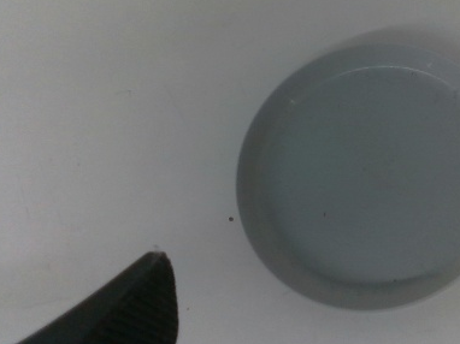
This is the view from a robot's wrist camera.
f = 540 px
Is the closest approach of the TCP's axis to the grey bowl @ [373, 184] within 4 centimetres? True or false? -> False
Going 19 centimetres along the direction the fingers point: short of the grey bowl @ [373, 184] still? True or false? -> True
